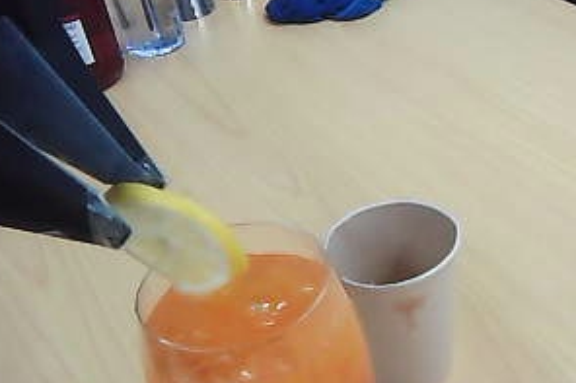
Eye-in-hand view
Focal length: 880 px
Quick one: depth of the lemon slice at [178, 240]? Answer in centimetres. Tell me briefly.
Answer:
29.2 cm.
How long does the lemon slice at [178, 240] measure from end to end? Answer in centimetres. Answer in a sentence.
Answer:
I make the lemon slice at [178, 240] about 4.9 cm.
